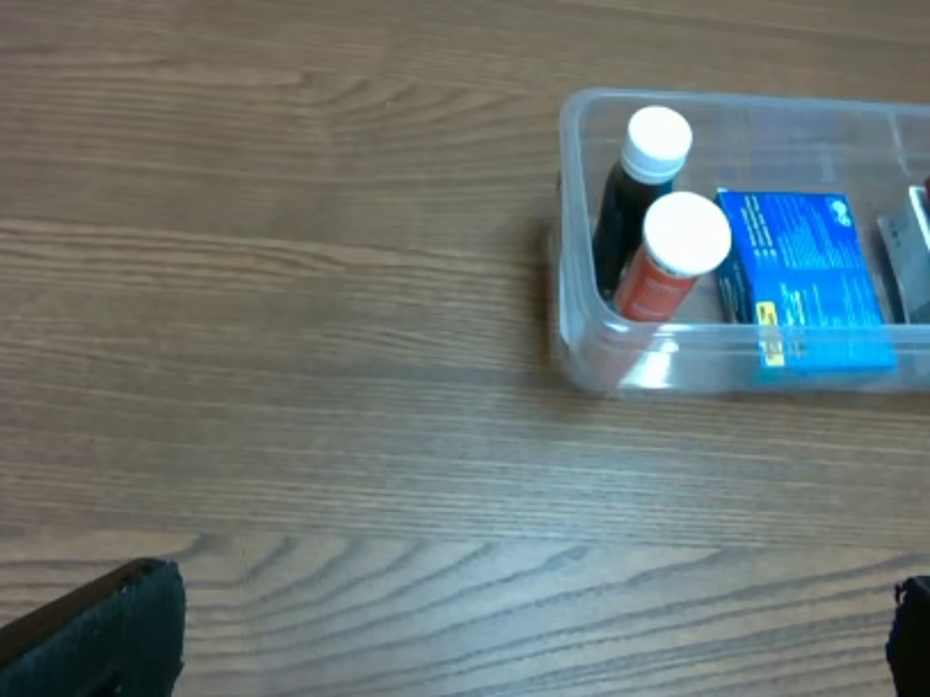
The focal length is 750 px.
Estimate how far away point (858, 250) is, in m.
0.42
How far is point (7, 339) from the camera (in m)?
0.36
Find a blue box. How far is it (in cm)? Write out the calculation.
Location: (794, 270)
Opposite edges: (720, 281), (871, 281)
Size in pixels = 871 - 720 = 151 px
Actual size ≈ 8.2 cm
Distance from the camera = focal length × actual size / size in pixels = 750 × 8.2 / 151 = 40.7 cm
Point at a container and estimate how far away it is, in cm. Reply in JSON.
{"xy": [803, 145], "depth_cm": 39.8}
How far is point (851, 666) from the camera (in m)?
0.36
